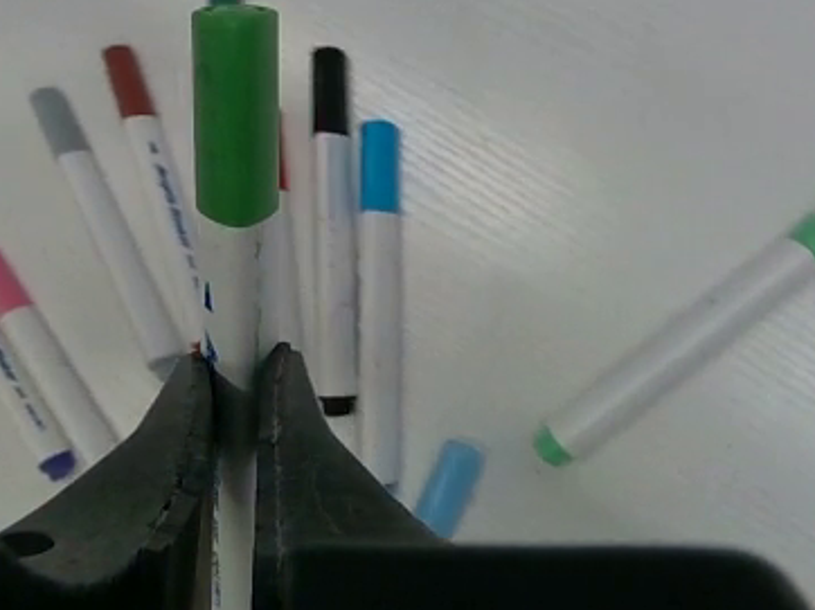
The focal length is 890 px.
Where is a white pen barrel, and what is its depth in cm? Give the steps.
Location: (690, 341)
Edge pixels: (559, 444), (804, 249)
Size in the image = √((804 − 559)² + (444 − 249)²) = 313 px
True size ≈ 8.7 cm
Depth = focal length × true size ÷ size in the image = 890 × 8.7 ÷ 313 = 24.7 cm
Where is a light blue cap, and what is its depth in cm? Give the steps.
Location: (379, 136)
Edge pixels: (380, 120), (380, 210)
Size in the image = 210 − 120 = 90 px
True size ≈ 2.9 cm
Depth = focal length × true size ÷ size in the image = 890 × 2.9 ÷ 90 = 28.7 cm
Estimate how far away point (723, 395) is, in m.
0.25
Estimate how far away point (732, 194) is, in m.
0.25
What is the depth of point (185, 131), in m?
0.32
